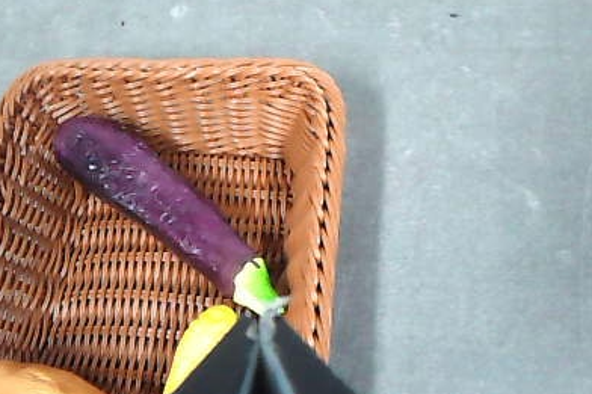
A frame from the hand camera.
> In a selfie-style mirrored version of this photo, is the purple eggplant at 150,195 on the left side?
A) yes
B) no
B
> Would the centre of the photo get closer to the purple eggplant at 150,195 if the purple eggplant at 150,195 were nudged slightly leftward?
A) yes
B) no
B
